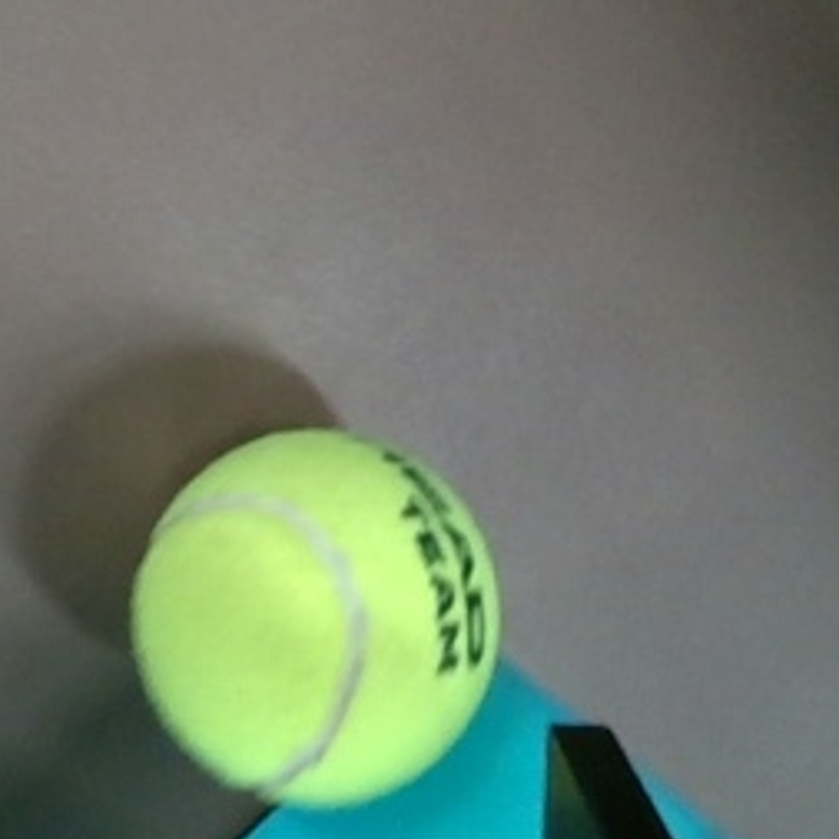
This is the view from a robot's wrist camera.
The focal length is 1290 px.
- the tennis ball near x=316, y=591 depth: 21.5 centimetres.
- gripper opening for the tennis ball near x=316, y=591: 6.5 centimetres.
